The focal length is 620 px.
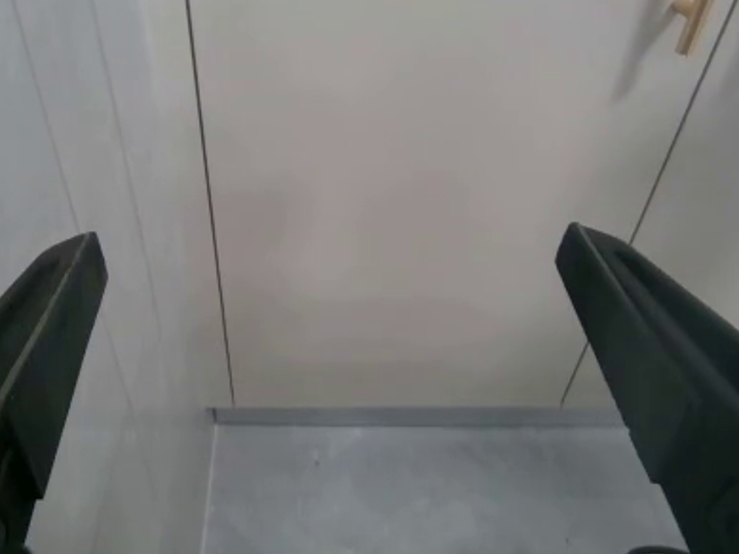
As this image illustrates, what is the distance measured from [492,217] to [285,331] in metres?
0.238

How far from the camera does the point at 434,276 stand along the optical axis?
61.9cm

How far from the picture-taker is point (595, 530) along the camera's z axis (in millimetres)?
778

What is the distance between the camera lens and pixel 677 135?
554 mm

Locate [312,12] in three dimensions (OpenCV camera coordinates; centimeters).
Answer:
(-4.2, -19.2, 44.3)

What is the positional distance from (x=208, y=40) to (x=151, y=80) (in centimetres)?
5.2

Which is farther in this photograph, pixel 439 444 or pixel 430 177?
pixel 439 444

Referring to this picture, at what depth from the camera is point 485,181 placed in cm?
55.6

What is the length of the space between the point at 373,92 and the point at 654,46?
0.214 metres

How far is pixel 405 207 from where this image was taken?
1.846 feet

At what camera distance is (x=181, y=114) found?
1.567 ft

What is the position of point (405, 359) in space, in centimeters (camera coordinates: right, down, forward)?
(3.7, 9.1, 69.8)

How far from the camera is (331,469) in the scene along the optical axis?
0.793 m

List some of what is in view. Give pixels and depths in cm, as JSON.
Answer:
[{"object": "grey floor", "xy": [405, 496], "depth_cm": 77.9}]

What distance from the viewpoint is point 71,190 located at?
0.867 ft

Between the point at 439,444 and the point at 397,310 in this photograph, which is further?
the point at 439,444

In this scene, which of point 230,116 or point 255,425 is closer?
point 230,116

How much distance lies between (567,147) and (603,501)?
48.8 centimetres
